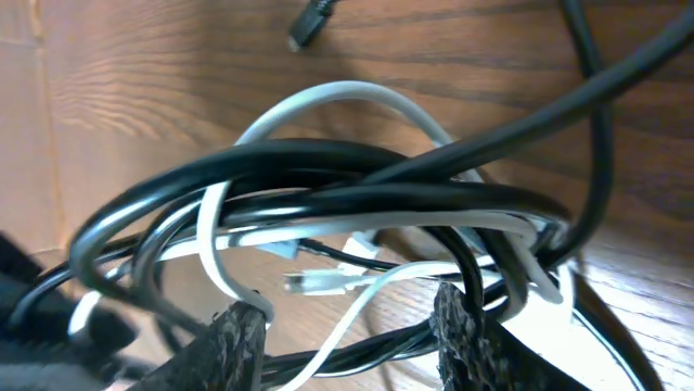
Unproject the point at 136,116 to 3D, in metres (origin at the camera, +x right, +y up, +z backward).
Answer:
(-0.208, 0.077, -0.350)

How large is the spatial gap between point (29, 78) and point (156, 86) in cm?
53.0

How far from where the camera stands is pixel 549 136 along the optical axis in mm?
109

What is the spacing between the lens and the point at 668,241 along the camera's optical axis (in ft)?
0.306

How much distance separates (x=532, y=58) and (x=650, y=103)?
0.110 feet

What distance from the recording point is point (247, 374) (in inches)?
3.02

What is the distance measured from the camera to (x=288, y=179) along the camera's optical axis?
0.234 feet

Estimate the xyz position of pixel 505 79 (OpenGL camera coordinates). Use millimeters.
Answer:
(53, 38, -115)

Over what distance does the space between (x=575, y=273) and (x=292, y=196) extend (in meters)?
0.094

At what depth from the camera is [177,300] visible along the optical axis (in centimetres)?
33.8

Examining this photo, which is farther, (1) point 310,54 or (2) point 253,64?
(2) point 253,64

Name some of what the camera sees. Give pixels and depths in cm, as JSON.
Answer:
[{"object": "small black plug", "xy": [315, 22], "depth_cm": 16.7}]

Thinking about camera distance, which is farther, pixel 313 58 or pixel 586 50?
pixel 313 58

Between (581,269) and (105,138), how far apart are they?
1.619 ft

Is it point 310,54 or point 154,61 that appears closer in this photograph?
point 310,54

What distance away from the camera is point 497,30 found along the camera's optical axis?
11.5 cm

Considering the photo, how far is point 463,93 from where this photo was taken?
0.412ft

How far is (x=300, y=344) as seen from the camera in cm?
21.1
